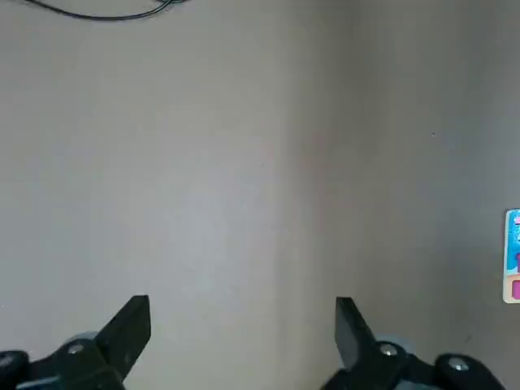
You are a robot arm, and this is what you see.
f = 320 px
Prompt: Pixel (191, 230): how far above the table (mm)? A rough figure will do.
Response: Its height is 0 millimetres.

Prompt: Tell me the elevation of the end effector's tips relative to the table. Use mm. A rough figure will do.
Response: I'd estimate 410 millimetres.

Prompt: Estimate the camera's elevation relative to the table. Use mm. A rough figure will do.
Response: The camera is at 556 millimetres.

